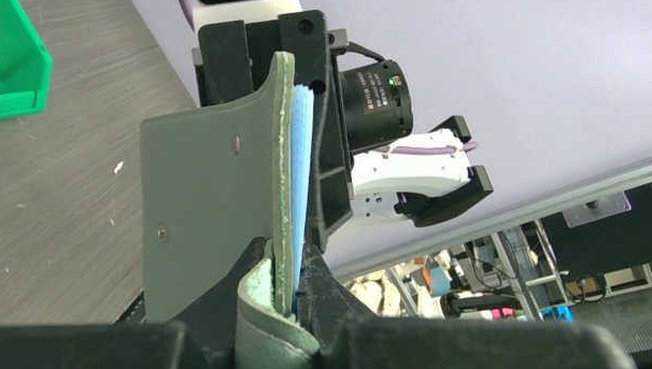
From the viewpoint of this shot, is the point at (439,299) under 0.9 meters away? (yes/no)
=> No.
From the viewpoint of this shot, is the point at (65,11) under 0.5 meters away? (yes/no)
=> No.
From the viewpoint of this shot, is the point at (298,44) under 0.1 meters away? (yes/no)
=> No.
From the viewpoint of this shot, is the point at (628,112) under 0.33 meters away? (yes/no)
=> No.
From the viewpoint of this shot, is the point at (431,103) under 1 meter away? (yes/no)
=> Yes.
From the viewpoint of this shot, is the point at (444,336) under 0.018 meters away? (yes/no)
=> No.
